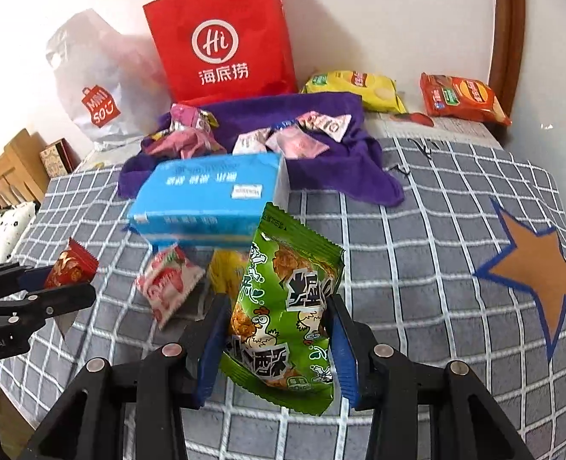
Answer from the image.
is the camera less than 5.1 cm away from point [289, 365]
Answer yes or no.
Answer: No.
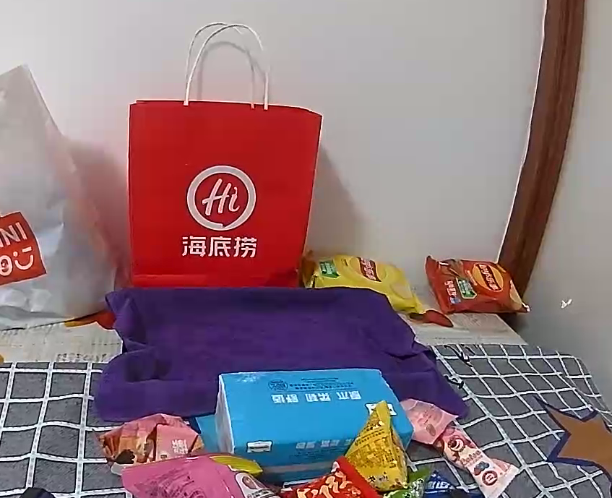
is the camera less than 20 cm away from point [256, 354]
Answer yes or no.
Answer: No.
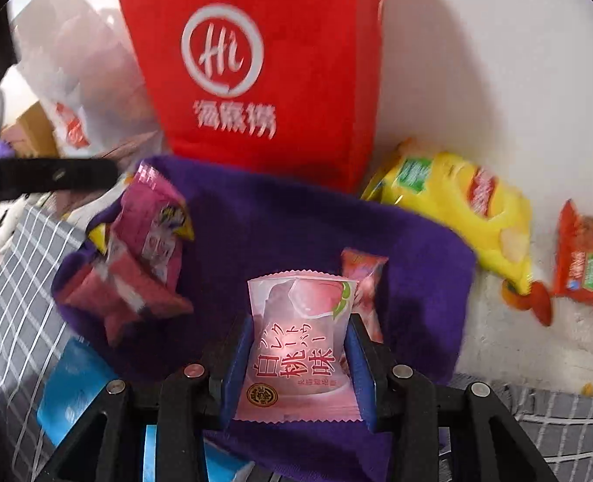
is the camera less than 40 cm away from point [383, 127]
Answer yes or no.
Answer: Yes.
